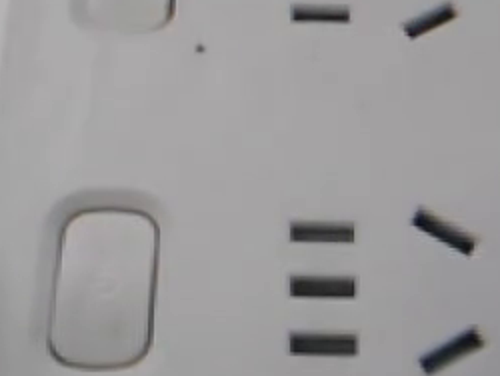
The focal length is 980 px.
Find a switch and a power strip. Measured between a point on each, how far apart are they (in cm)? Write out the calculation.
Switch: at (103, 307), depth ~ 11.0 cm
Power strip: at (271, 373), depth ~ 10.7 cm
Difference across the image ~ 2.0 cm
Depth difference = 11.0 - 10.7 = 0.3 cm
Straight-line distance = sqrt(difference across the image**2 + depth difference**2) = sqrt(2.0**2 + 0.3**2) = 2.0 cm
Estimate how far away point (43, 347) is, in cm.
10.8
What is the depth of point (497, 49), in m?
0.125
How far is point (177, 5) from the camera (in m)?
0.127
